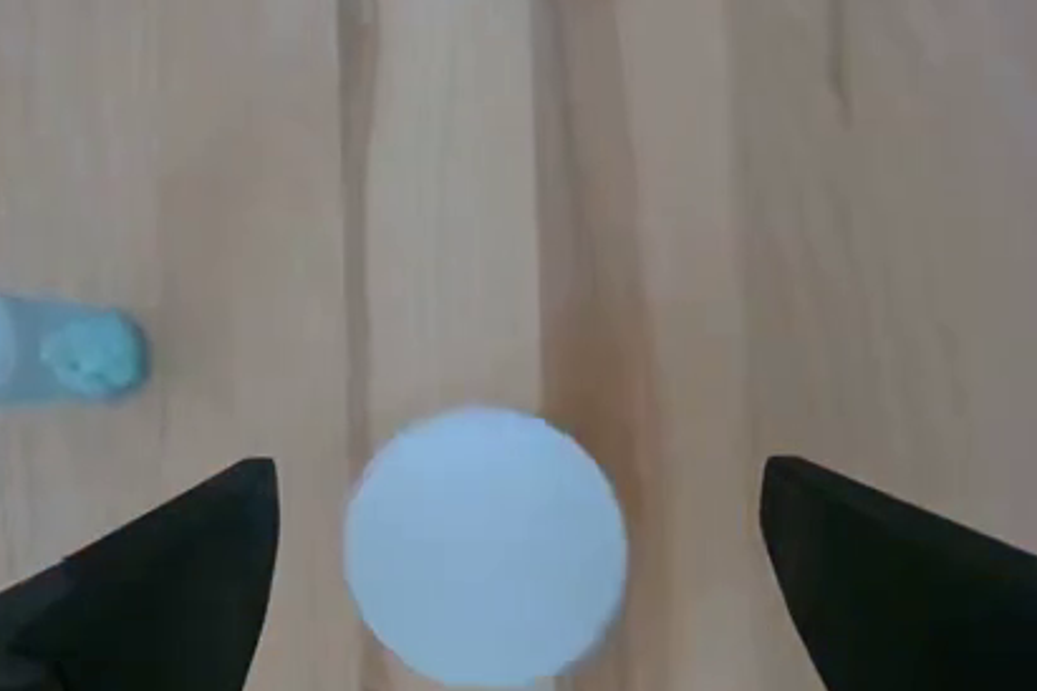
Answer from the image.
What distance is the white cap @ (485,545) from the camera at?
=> about 132 mm
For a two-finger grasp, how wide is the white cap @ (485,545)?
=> about 45 mm
